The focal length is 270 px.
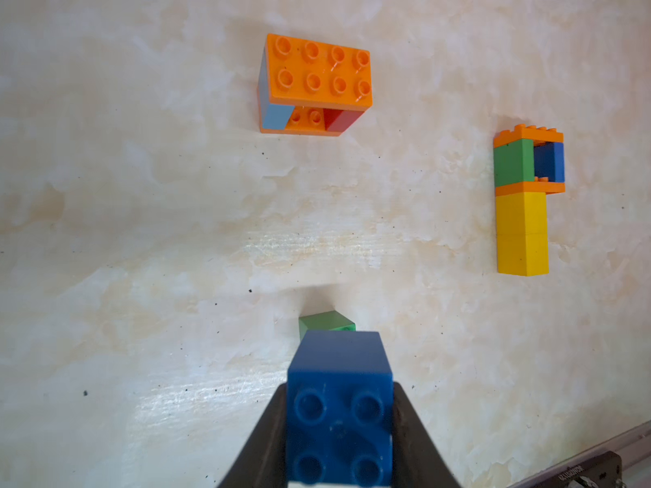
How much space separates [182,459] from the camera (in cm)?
19.2

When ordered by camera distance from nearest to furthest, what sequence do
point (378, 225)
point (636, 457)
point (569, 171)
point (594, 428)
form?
point (378, 225)
point (569, 171)
point (594, 428)
point (636, 457)

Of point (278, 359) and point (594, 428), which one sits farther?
point (594, 428)

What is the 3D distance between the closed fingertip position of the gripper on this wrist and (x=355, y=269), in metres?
0.14

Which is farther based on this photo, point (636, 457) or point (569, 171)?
point (636, 457)

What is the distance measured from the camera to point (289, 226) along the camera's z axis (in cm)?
21.3

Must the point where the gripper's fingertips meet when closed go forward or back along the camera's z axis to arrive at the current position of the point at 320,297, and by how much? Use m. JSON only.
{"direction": "forward", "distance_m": 0.126}

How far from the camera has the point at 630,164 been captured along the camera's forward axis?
36.9cm

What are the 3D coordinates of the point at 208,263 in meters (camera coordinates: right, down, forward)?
(-0.081, 0.013, 0.195)

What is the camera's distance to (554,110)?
315mm

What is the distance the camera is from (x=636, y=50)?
37.3 centimetres

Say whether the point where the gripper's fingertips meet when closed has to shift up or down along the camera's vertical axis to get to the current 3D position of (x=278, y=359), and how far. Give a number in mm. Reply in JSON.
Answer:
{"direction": "down", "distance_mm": 34}

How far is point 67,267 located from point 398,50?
0.29 m

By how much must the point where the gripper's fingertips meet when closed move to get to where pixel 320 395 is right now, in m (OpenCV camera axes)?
(-0.006, -0.009, -0.019)

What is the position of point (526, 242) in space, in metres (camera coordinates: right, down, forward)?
(0.195, -0.001, 0.255)

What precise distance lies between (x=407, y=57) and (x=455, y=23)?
0.243 feet

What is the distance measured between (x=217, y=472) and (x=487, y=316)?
0.893 ft

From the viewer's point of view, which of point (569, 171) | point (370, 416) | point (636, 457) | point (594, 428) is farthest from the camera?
point (636, 457)

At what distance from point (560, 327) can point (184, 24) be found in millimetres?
469

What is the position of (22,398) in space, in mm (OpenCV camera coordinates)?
(-172, 83, 165)

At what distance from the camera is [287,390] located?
8.0cm

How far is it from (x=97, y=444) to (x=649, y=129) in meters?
0.72

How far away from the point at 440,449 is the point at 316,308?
187mm

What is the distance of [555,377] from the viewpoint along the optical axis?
1.044 feet

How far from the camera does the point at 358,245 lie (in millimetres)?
232

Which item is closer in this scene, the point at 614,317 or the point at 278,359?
the point at 278,359

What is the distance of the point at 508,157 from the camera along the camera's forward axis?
0.27m
